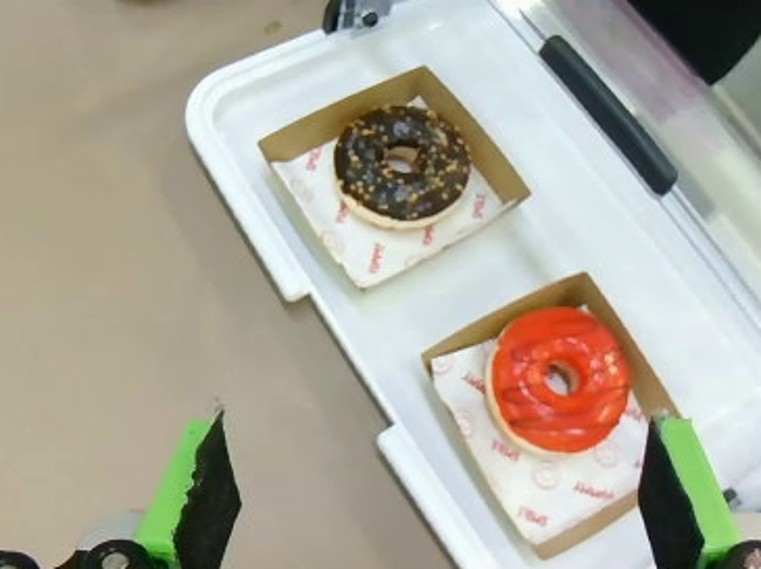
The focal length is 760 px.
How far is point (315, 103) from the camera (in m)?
0.544
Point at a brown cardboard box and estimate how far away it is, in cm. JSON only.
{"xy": [576, 292], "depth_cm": 48.9}
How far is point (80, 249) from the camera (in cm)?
47.3
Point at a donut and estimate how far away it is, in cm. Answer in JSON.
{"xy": [549, 344], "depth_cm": 45.4}
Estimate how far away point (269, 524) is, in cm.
41.7
